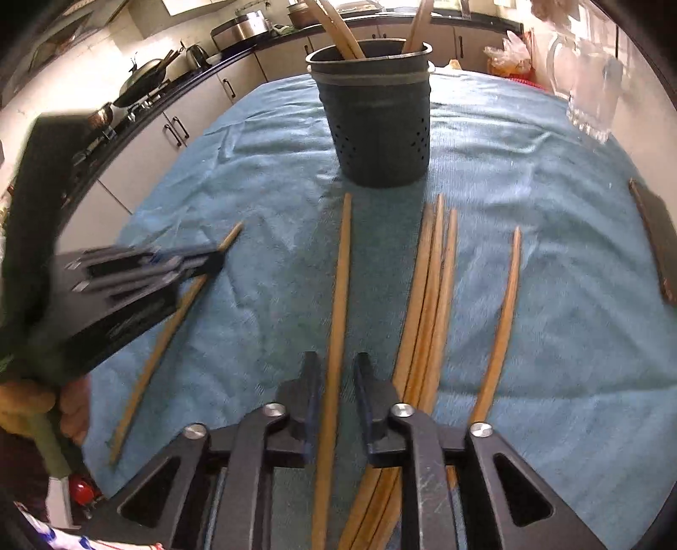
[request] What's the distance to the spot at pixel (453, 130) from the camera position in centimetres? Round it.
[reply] 20 cm
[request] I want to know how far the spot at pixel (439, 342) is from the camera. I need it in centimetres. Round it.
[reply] 12 cm
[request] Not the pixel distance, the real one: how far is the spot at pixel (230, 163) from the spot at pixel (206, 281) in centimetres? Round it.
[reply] 16 cm
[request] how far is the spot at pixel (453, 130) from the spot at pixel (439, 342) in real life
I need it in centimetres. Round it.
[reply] 21 cm
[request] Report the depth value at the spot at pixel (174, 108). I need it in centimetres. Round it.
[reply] 73 cm
